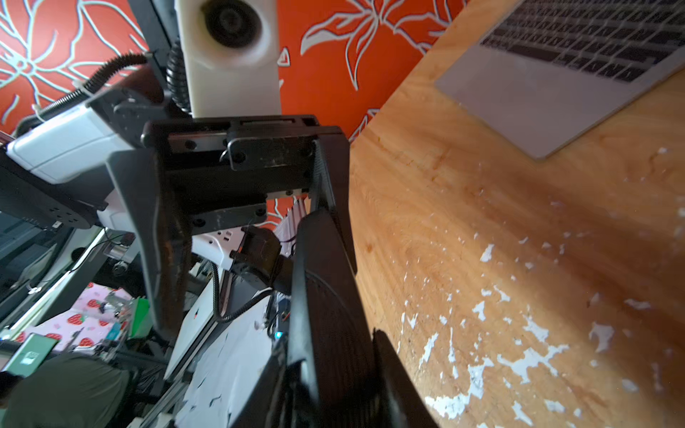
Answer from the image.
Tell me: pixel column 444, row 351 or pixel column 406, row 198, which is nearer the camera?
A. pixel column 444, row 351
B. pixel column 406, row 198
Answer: A
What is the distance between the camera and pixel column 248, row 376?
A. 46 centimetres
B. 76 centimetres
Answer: A
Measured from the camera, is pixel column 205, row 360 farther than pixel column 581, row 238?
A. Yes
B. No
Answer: A
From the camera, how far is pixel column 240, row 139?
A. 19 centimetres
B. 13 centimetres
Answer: B
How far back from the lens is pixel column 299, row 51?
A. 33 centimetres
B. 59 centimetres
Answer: B
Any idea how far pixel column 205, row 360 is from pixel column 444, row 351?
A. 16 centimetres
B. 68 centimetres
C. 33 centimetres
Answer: B
